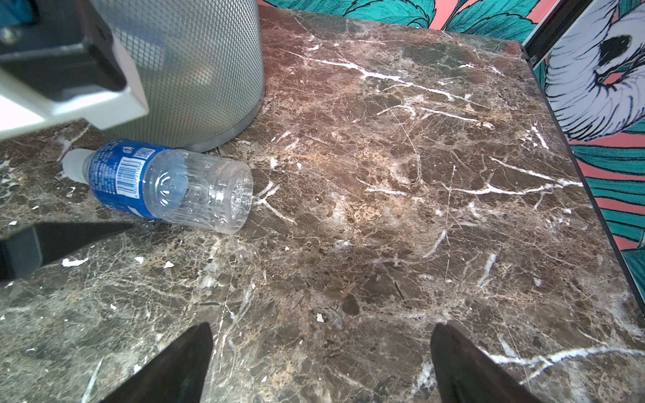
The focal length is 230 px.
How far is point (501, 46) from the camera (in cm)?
40.8
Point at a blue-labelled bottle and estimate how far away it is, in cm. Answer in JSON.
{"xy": [178, 186], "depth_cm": 19.1}
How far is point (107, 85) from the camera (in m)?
0.094
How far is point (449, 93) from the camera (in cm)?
34.4
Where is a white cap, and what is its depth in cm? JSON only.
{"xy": [77, 160], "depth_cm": 18.6}
